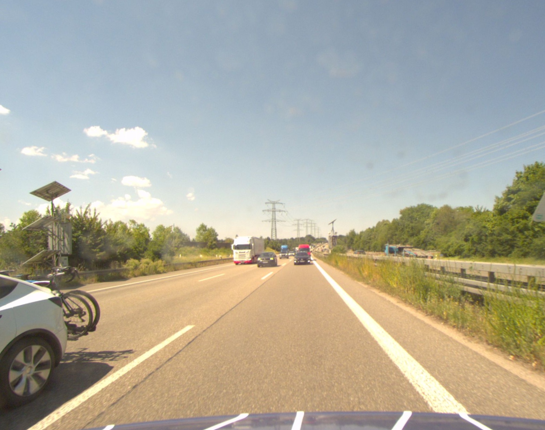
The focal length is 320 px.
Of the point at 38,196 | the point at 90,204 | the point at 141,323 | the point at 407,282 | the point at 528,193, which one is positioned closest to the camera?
the point at 141,323

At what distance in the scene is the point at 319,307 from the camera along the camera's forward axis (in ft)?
29.7

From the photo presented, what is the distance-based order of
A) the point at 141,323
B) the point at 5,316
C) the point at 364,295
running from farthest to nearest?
the point at 364,295, the point at 141,323, the point at 5,316

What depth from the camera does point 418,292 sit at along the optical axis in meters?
7.95

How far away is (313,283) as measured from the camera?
15643 mm

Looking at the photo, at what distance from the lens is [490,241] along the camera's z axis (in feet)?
139

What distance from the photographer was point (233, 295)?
1249cm

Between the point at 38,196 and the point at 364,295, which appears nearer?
the point at 364,295

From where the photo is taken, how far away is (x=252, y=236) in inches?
1763

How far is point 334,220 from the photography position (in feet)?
161

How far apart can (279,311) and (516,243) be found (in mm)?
42089

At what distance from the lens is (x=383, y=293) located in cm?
1094

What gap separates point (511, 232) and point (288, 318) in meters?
42.6

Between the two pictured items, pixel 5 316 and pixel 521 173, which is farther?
pixel 521 173

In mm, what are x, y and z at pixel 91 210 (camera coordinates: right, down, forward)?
(-15601, -218, 29540)

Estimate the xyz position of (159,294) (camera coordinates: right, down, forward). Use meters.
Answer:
(-4.74, 3.47, 13.77)

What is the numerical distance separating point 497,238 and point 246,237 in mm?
34389

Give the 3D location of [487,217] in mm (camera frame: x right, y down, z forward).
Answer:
(32077, 384, 44633)

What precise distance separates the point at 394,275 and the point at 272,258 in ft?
77.2

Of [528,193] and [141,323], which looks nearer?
[141,323]

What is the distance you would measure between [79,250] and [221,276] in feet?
39.4

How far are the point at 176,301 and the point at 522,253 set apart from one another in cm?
4188

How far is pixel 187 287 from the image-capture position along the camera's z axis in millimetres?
16252
